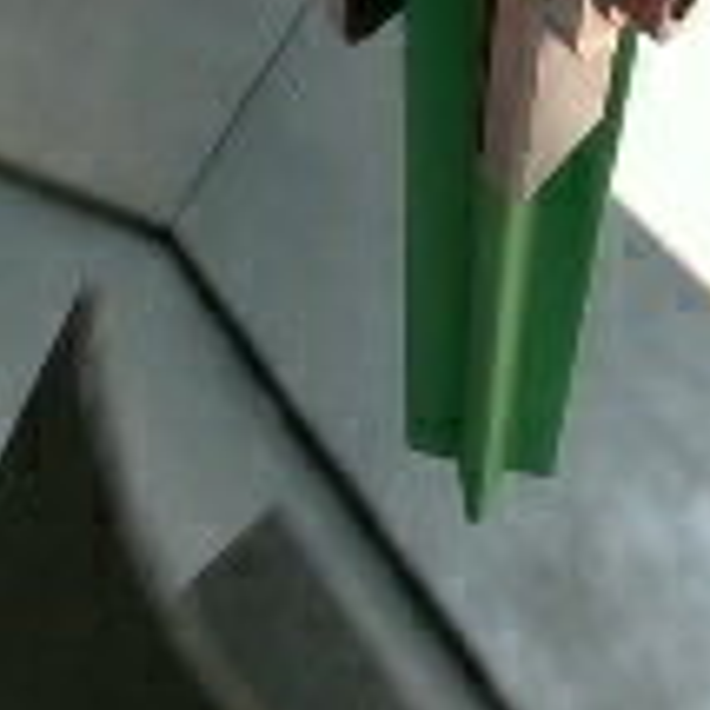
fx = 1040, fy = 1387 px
measured depth of point (109, 82) (inches) = 19.6
depth order point (607, 560) vs point (63, 567) - farther = point (607, 560)
lens-to-point (209, 222) distance (inches) = 20.9
point (693, 487) distance from lens (inches) = 17.7
depth reading for point (427, 507) (inches) = 17.5
